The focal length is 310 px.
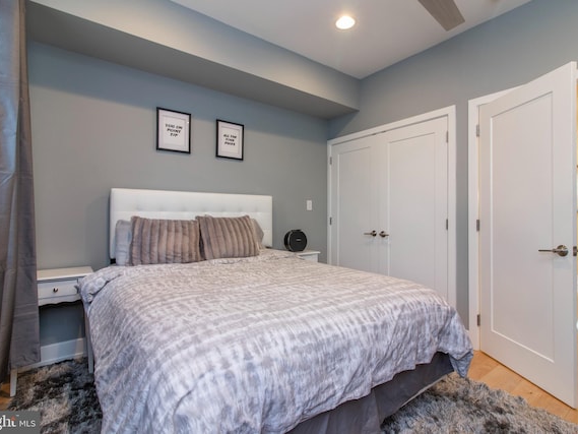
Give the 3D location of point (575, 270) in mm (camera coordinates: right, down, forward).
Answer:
(1704, 320, 1791)

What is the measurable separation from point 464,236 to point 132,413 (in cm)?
270

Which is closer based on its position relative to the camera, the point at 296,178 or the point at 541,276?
the point at 541,276

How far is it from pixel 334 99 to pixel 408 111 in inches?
31.5

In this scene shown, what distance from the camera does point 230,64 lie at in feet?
8.56

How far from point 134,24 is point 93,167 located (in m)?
1.12

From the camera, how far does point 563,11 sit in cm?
210

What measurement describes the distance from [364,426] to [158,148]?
2.59m

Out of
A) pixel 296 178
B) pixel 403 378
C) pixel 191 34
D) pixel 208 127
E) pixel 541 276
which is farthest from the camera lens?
pixel 296 178

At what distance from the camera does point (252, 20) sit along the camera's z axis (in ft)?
8.34

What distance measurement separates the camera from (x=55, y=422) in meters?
1.63

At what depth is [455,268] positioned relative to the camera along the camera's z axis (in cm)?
274

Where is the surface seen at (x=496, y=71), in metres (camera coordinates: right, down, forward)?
(1.69, -1.19, 2.47)

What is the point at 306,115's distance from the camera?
12.6ft

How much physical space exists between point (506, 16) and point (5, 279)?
3.86 metres

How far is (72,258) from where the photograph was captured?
2.44 meters

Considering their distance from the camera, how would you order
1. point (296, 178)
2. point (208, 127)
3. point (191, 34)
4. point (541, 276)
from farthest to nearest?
point (296, 178) → point (208, 127) → point (191, 34) → point (541, 276)

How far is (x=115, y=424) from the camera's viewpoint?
0.98 metres

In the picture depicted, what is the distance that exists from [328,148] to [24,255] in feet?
10.6

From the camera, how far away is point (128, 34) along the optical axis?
216 cm

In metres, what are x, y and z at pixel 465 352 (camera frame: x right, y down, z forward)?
(0.96, 0.73, 1.65)

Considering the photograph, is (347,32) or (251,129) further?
(251,129)

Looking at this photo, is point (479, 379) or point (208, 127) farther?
point (208, 127)
